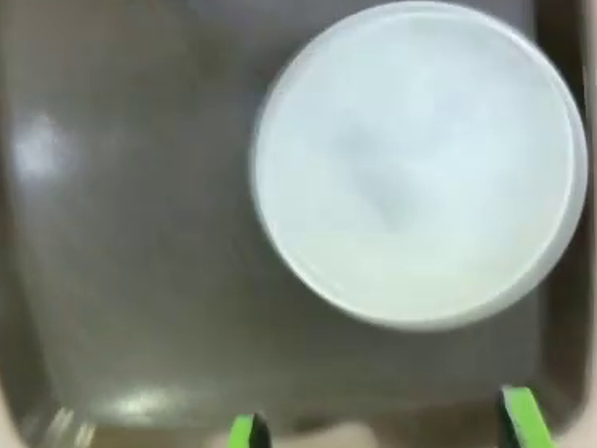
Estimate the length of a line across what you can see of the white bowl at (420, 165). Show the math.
Real span ≈ 11.7 cm
Edges: (304, 283), (538, 48)
Span in the image = √((538 − 304)² + (283 − 48)²) = 332 px
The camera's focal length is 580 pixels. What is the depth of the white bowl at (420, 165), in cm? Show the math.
Depth = focal length × real span / span in the image = 580 × 11.7 / 332 = 20.4 cm
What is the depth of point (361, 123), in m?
0.197
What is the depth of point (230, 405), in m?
0.273
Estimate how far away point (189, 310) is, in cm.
26.2
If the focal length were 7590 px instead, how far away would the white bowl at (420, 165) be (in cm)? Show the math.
Depth = focal length × real span / span in the image = 7590 × 11.7 / 332 = 267.5 cm
